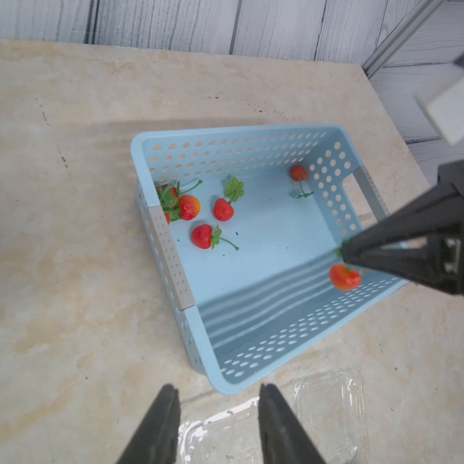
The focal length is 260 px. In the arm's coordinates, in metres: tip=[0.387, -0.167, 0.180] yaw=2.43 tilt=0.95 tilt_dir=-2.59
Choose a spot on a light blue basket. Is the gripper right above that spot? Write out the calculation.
Light blue basket: at (256, 302)
Going straight down, the gripper lands at: (137, 373)
Error right in the image ≈ 0.126 m
Error up in the image ≈ 0.069 m
Image right, in the arm's axes = (cos(yaw), sin(yaw)) = (cos(2.43), sin(2.43)) = (-0.757, 0.653)
Image up, in the arm's axes = (-sin(yaw), cos(yaw)) = (-0.653, -0.757)
Move = error right * image right + error up * image up = 0.126 * (-0.757, 0.653) + 0.069 * (-0.653, -0.757) = (-0.140, 0.030) m
New position = tip + move = (0.387, -0.167) + (-0.140, 0.030) = (0.247, -0.137) m
Distance to move = sqrt((-0.140)^2 + 0.030^2) = 0.143 m
Lined up (within 0.02 m)? 0.143 >= 0.02, so no
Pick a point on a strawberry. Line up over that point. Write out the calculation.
Strawberry: at (207, 236)
Going straight down, the gripper lands at: (137, 373)
Error right in the image ≈ 0.058 m
Error up in the image ≈ 0.126 m
Image right, in the arm's axes = (cos(yaw), sin(yaw)) = (cos(2.43), sin(2.43)) = (-0.757, 0.653)
Image up, in the arm's axes = (-sin(yaw), cos(yaw)) = (-0.653, -0.757)
Move = error right * image right + error up * image up = 0.058 * (-0.757, 0.653) + 0.126 * (-0.653, -0.757) = (-0.126, -0.058) m
New position = tip + move = (0.387, -0.167) + (-0.126, -0.058) = (0.261, -0.225) m
Distance to move = sqrt((-0.126)^2 + (-0.058)^2) = 0.139 m
Lined up before the move (within 0.02 m)? 0.139 >= 0.02, so no
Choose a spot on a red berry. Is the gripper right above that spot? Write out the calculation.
Red berry: at (222, 208)
Going straight down, the gripper lands at: (137, 373)
Error right in the image ≈ 0.077 m
Error up in the image ≈ 0.163 m
Image right, in the arm's axes = (cos(yaw), sin(yaw)) = (cos(2.43), sin(2.43)) = (-0.757, 0.653)
Image up, in the arm's axes = (-sin(yaw), cos(yaw)) = (-0.653, -0.757)
Move = error right * image right + error up * image up = 0.077 * (-0.757, 0.653) + 0.163 * (-0.653, -0.757) = (-0.165, -0.073) m
New position = tip + move = (0.387, -0.167) + (-0.165, -0.073) = (0.222, -0.240) m
Distance to move = sqrt((-0.165)^2 + (-0.073)^2) = 0.180 m
Lined up (within 0.02 m)? 0.180 >= 0.02, so no
